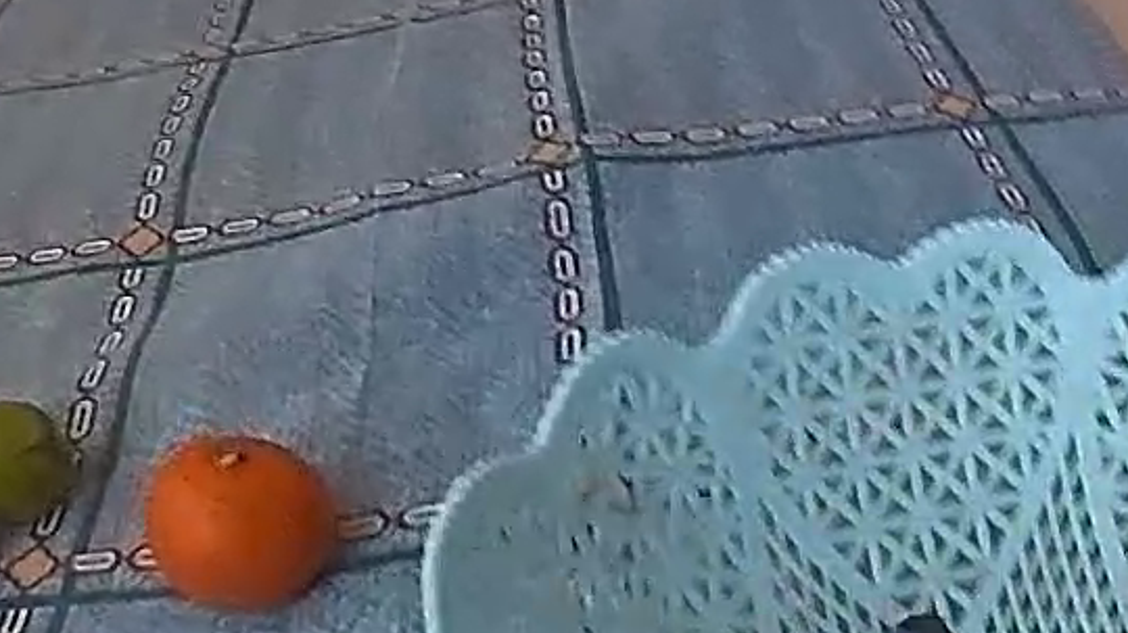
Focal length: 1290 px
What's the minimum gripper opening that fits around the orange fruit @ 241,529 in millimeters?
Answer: 40
